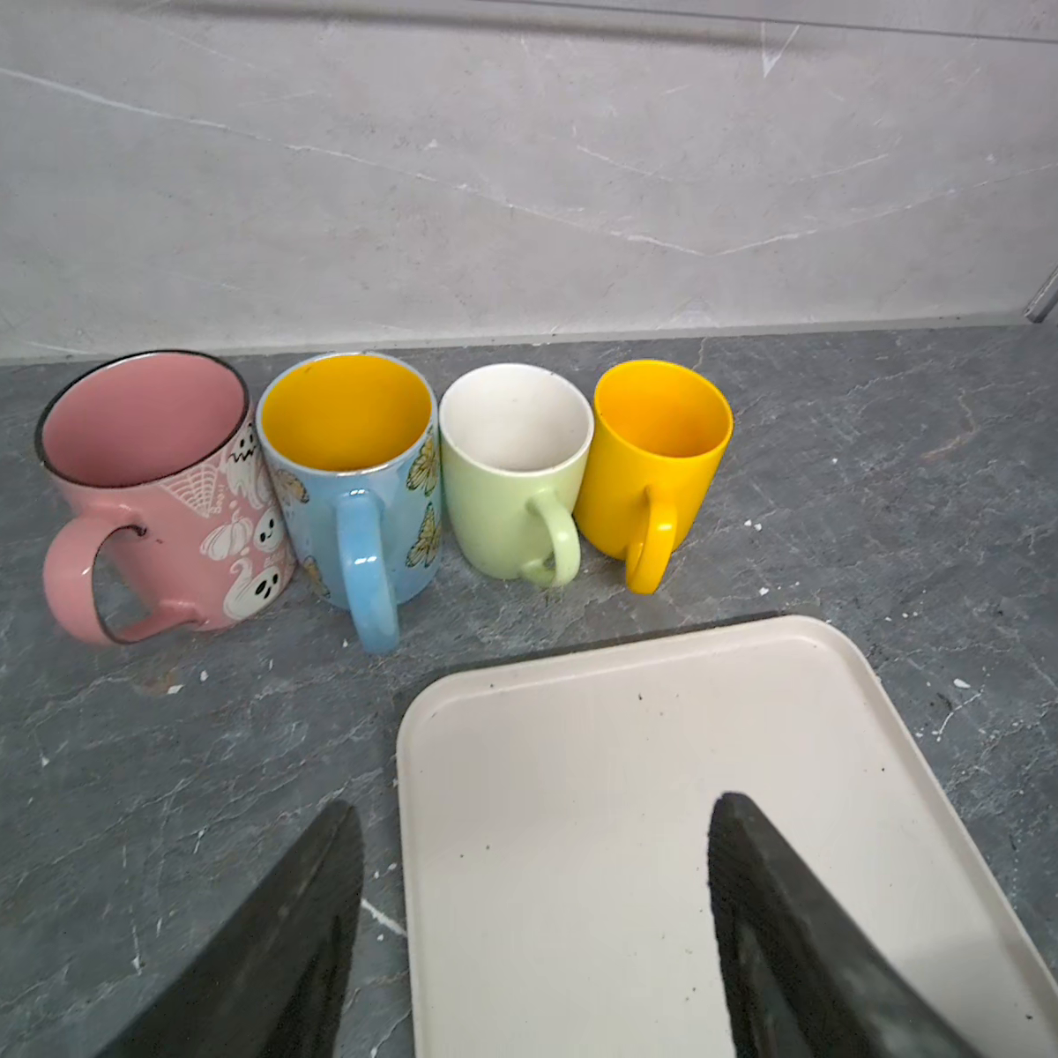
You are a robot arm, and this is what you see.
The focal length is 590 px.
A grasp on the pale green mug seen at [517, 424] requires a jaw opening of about seven centimetres.
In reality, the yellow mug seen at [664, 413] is seven centimetres wide.
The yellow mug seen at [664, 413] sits thirty-eight centimetres from the camera.
